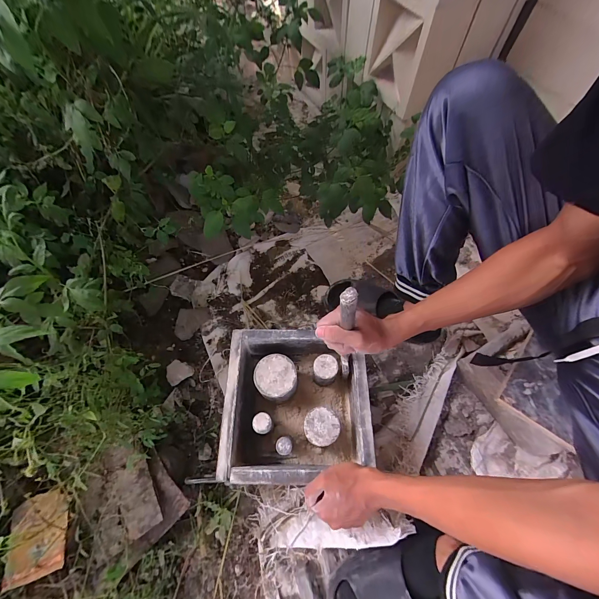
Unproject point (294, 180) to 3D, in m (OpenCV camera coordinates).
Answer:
(-0.016, -0.358, 0.853)

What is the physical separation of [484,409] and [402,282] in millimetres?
328

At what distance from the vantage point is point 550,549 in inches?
7.74

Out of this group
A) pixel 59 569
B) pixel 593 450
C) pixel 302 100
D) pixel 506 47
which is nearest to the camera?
pixel 593 450

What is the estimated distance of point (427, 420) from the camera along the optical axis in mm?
567

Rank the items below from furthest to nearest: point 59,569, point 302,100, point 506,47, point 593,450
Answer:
point 302,100
point 506,47
point 59,569
point 593,450

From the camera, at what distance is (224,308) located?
0.694m

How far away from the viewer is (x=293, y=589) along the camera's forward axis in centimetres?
46.4

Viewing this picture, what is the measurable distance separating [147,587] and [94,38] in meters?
0.905

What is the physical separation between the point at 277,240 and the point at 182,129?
387 mm

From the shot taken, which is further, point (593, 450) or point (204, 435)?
point (204, 435)

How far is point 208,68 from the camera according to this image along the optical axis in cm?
64.6

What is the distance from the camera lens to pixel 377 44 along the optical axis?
2.320 feet

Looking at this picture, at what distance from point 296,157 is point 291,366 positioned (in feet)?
2.165

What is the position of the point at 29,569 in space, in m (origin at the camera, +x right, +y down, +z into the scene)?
(-0.403, 0.402, 0.424)

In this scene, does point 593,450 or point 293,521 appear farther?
point 293,521

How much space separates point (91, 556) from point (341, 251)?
2.528 feet

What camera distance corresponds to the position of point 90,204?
1.818 ft

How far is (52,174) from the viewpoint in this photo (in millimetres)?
605

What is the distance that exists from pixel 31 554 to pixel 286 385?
0.460m

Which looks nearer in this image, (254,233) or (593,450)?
(593,450)

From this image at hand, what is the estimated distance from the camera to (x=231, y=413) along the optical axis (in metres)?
0.472

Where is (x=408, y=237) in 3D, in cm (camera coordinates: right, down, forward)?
(18.6, -10.5, 48.6)
